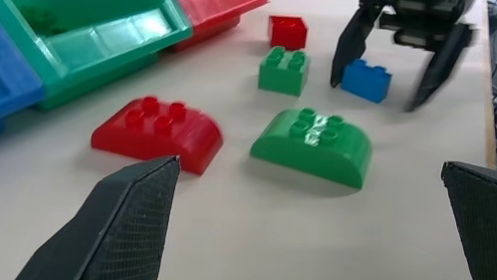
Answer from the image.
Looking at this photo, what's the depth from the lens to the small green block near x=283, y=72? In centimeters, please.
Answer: Close to 27.9 centimeters.
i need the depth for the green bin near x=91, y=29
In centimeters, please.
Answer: Close to 23.1 centimeters.
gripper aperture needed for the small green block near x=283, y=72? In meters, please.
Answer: That'd be about 0.034 meters.
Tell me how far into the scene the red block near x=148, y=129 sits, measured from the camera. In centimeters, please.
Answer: That's 20.0 centimeters.
